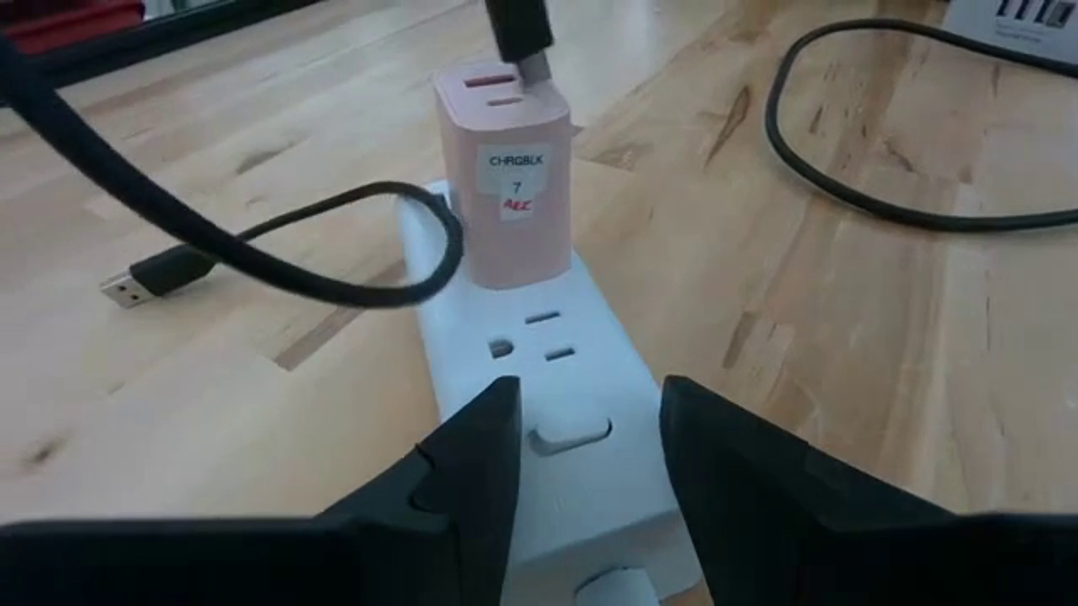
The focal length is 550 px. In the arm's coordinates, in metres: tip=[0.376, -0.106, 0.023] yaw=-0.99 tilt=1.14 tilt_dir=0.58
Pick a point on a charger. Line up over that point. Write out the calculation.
Charger: pixel (506, 186)
Spot straight below the gripper: (593, 412)
Offset right in the image ≈ -0.018 m
Offset up in the image ≈ 0.043 m
Image right, in the arm's axes = (cos(yaw), sin(yaw)) = (cos(-0.99), sin(-0.99)) = (0.549, -0.836)
Image up, in the arm's axes = (-sin(yaw), cos(yaw)) = (0.836, 0.549)
Move = offset right × image right + offset up × image up = -0.018 × (0.549, -0.836) + 0.043 × (0.836, 0.549) = (0.026, 0.039) m
Goal = tip + move = (0.376, -0.106) + (0.026, 0.039) = (0.402, -0.067) m
Length of the move = √(0.026² + 0.039²) = 0.047 m
Lined up before moving (within 0.02 m)? 0.047 ≥ 0.02, so no
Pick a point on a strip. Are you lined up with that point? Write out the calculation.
Strip: pixel (539, 362)
Spot straight below the gripper: (593, 412)
Offset right in the image ≈ -0.011 m
Offset up in the image ≈ 0.014 m
Image right, in the arm's axes = (cos(yaw), sin(yaw)) = (cos(-0.99), sin(-0.99)) = (0.549, -0.836)
Image up, in the arm's axes = (-sin(yaw), cos(yaw)) = (0.836, 0.549)
Move = offset right × image right + offset up × image up = -0.011 × (0.549, -0.836) + 0.014 × (0.836, 0.549) = (0.006, 0.017) m
Goal = tip + move = (0.376, -0.106) + (0.006, 0.017) = (0.382, -0.089) m
Length of the move = √(0.006² + 0.017²) = 0.018 m
Lined up (within 0.02 m)? 0.018 < 0.02, so yes
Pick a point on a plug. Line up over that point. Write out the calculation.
Plug: pixel (522, 31)
Spot straight below the gripper: (593, 412)
Offset right in the image ≈ -0.013 m
Offset up in the image ≈ 0.061 m
Image right, in the arm's axes = (cos(yaw), sin(yaw)) = (cos(-0.99), sin(-0.99)) = (0.549, -0.836)
Image up, in the arm's axes = (-sin(yaw), cos(yaw)) = (0.836, 0.549)
Move = offset right × image right + offset up × image up = -0.013 × (0.549, -0.836) + 0.061 × (0.836, 0.549) = (0.044, 0.044) m
Goal = tip + move = (0.376, -0.106) + (0.044, 0.044) = (0.420, -0.062) m
Length of the move = √(0.044² + 0.044²) = 0.062 m
Lined up before moving (within 0.02 m)? 0.062 ≥ 0.02, so no
